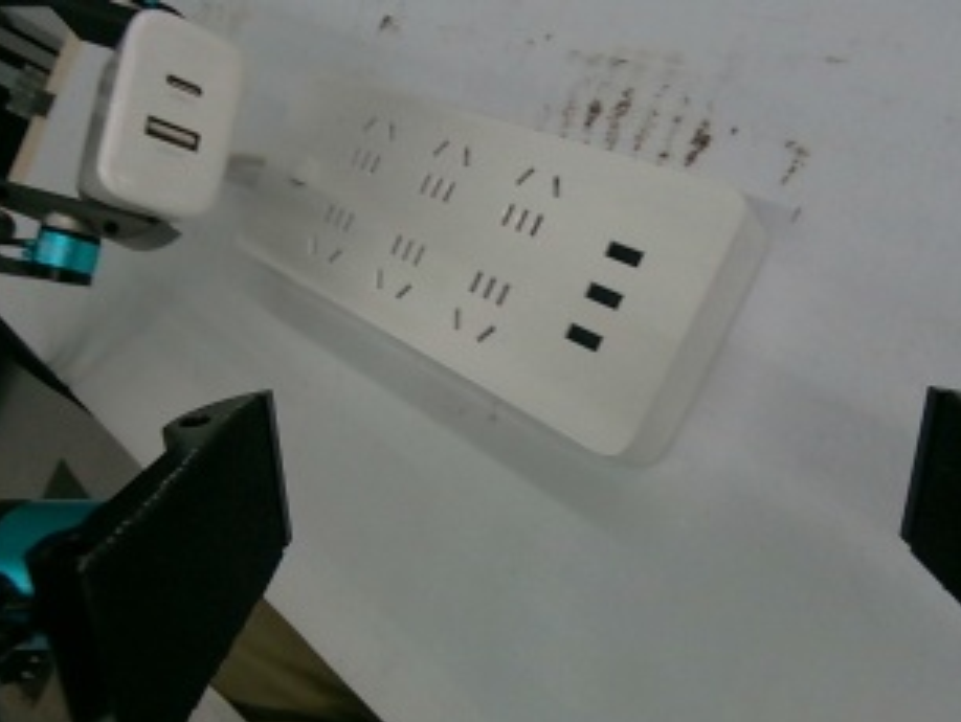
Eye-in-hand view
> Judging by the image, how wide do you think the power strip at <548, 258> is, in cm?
~8.5 cm
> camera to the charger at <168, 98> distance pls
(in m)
~0.165 m
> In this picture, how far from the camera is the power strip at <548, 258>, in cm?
~22.0 cm
